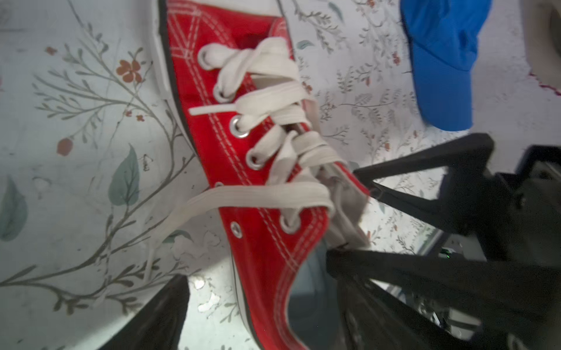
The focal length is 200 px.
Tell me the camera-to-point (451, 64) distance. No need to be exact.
About 30cm.
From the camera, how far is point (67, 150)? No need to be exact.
About 9cm.
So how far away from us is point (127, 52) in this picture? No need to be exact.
About 11cm.
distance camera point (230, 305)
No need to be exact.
About 13cm.
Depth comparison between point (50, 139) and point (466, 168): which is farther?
Point (466, 168).
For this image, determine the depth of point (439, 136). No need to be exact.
About 34cm.
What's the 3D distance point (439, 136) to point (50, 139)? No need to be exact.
About 47cm.
